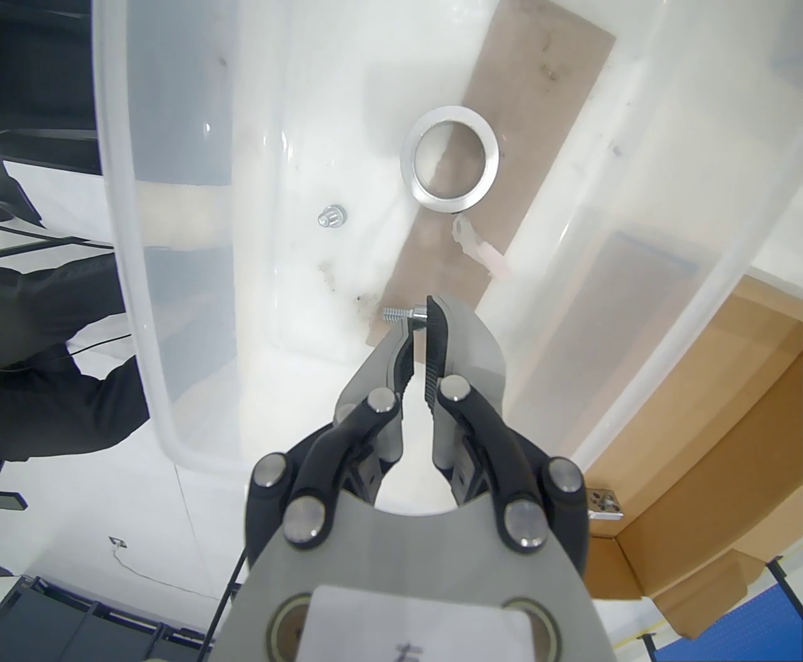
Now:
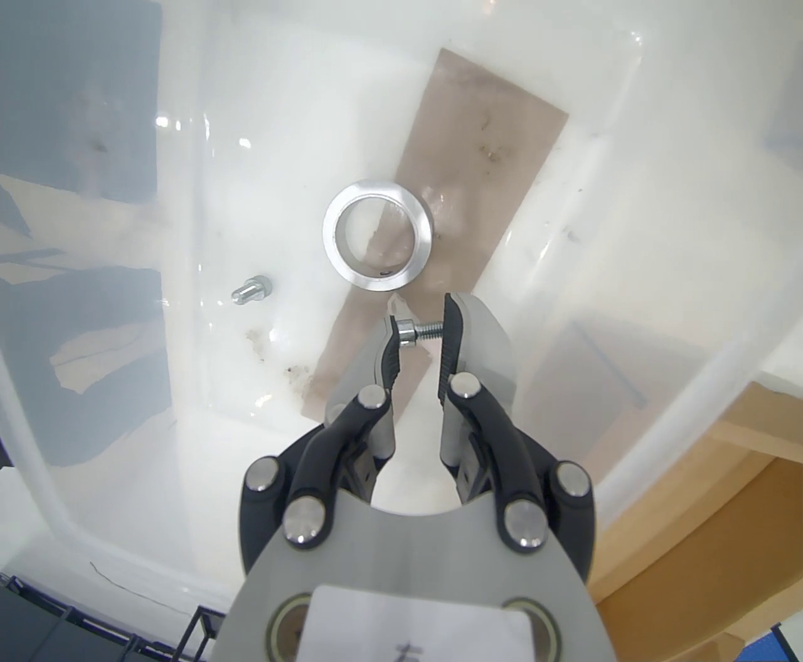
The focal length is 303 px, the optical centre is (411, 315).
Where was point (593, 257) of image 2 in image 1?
[637, 168]
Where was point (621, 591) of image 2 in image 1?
[654, 507]
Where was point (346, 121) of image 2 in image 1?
[424, 48]
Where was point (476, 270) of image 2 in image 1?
[535, 185]
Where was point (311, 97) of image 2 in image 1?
[393, 27]
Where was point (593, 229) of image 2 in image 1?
[637, 141]
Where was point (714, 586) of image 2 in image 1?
[745, 485]
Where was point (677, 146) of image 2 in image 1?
[704, 65]
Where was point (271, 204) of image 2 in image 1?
[350, 132]
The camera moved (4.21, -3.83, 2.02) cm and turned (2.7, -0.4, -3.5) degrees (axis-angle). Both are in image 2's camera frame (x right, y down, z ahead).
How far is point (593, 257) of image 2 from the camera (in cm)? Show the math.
In image 1: (637, 168)
Lens distortion: small
With the camera's turn undone = (637, 168) rotated by (-2.7, 0.4, 3.5) degrees = (644, 198)
Disparity in y = 198 - 257 = -59 px
Pixels from centre = 198 - 315 = -117 px
Depth = (focal length * move down - pixels from centre * move ahead) / disparity = (303 * (-3.83) - (-117) * 2.02) / (-59) = (-1160.49 - (-236.34)) / (-59) = -924.15 / (-59) = 15.7 cm
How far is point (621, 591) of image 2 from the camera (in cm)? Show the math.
In image 1: (654, 507)
Lens distortion: too large to triangulate
Depth by eye: about 27.9 cm
